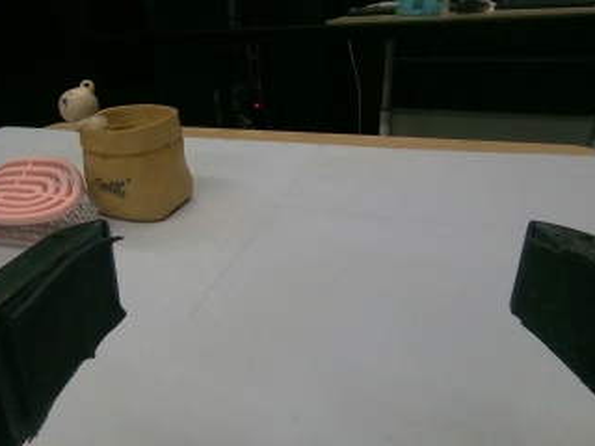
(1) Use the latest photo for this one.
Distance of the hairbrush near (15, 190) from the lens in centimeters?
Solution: 30.2 cm.
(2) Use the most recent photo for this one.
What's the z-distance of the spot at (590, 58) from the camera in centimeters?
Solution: 141.8 cm.
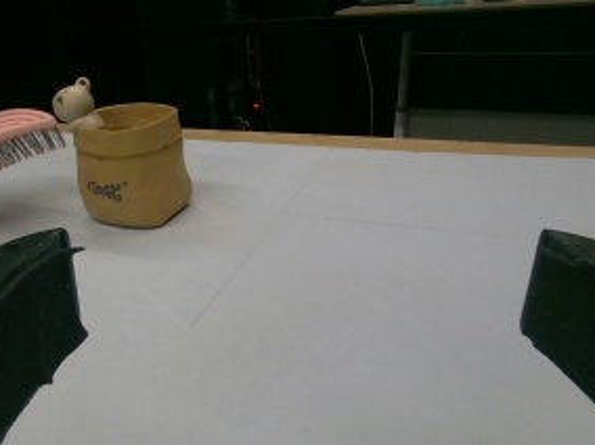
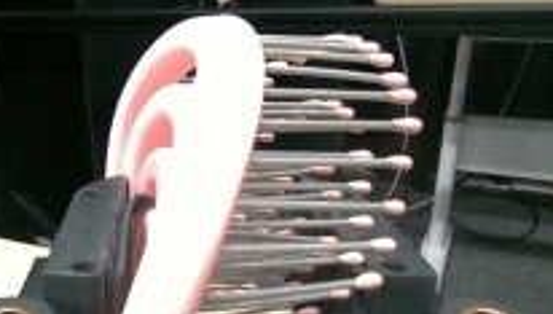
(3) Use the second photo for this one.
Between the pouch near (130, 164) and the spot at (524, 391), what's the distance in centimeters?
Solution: 25.9 cm.
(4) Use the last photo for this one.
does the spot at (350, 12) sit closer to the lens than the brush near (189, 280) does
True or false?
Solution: False.
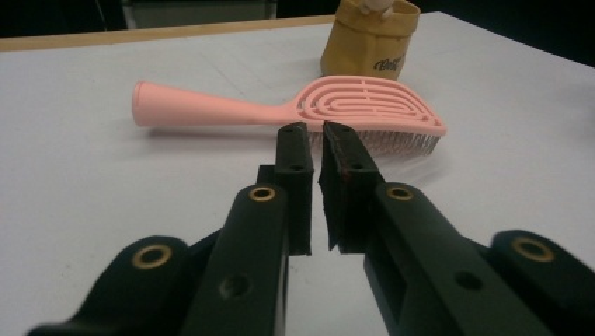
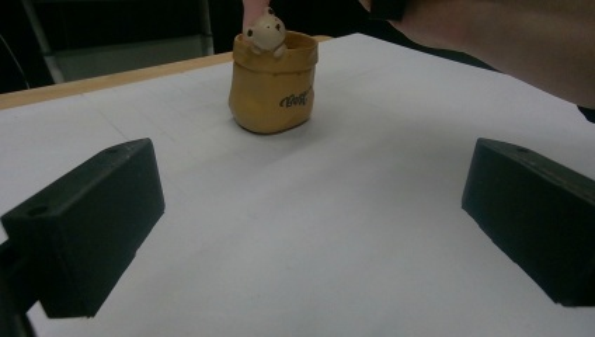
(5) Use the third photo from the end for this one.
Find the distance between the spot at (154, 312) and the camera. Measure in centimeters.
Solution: 6.7 cm.
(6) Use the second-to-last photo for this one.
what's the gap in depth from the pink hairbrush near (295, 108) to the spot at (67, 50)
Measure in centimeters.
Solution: 8.5 cm.
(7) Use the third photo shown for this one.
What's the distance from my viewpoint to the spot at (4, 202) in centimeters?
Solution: 138.0 cm.
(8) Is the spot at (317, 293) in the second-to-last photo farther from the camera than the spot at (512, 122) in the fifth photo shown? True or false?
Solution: False.
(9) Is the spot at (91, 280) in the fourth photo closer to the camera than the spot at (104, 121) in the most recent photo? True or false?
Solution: True.
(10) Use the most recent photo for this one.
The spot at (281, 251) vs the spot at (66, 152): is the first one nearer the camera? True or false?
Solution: True.
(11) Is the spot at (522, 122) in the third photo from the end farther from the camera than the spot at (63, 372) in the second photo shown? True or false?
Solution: True.
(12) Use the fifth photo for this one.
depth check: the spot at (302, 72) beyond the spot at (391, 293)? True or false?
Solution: True.
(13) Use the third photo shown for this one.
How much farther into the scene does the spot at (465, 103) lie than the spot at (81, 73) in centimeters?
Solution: 27.5 cm.
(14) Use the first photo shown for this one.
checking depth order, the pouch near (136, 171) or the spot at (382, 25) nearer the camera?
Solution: The pouch near (136, 171).
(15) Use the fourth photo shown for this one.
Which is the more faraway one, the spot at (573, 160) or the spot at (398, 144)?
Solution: The spot at (573, 160).
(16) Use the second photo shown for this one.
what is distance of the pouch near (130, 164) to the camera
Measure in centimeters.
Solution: 30.4 cm.
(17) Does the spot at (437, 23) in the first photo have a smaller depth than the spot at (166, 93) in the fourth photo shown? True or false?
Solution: False.
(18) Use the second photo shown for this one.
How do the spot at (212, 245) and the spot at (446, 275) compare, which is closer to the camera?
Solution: The spot at (446, 275).
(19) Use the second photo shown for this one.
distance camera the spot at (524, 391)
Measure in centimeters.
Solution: 19.3 cm.
